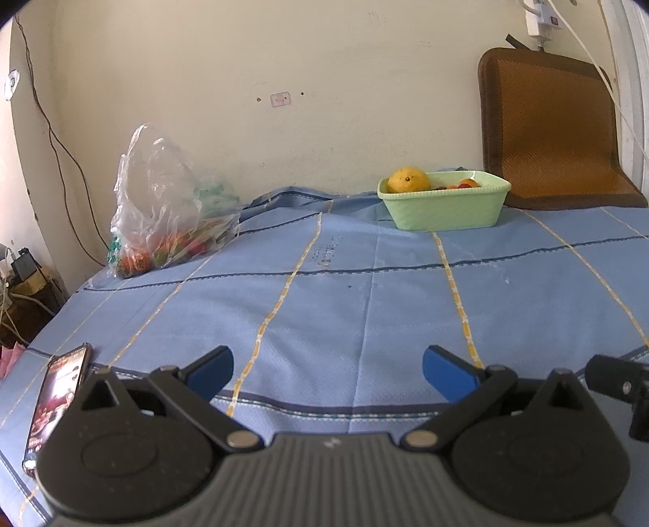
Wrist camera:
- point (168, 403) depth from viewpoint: 7 cm
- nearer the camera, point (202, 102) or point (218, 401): point (218, 401)
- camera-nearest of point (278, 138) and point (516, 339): point (516, 339)
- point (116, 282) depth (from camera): 41 cm
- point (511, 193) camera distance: 43 cm
